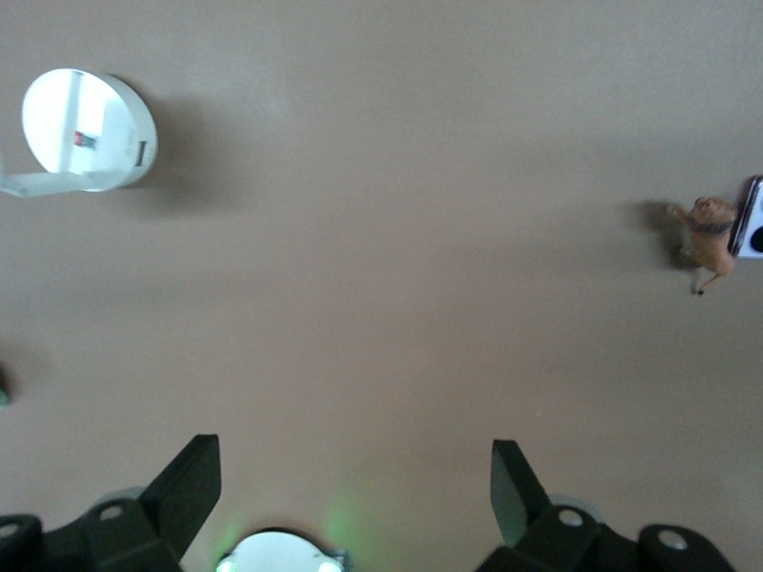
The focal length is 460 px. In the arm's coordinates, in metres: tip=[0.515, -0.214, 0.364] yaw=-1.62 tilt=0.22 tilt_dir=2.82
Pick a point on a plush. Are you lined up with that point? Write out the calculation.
Plush: at (708, 223)
Spot straight below the gripper: (395, 247)
Offset right in the picture ≈ 0.295 m
Offset up in the picture ≈ 0.036 m
Picture right, in the arm's axes = (cos(yaw), sin(yaw)) = (cos(-1.62), sin(-1.62)) = (-0.049, -0.999)
Picture up, in the arm's axes = (-sin(yaw), cos(yaw)) = (0.999, -0.049)
Move = offset right · picture right + offset up · picture up = 0.295 · (-0.049, -0.999) + 0.036 · (0.999, -0.049) = (0.022, -0.296) m
New position = tip + move = (0.515, -0.214) + (0.022, -0.296) = (0.537, -0.510) m
Distance to move = √(0.022² + (-0.296)²) = 0.297 m
Lined up (within 0.02 m)? 0.297 ≥ 0.02, so no
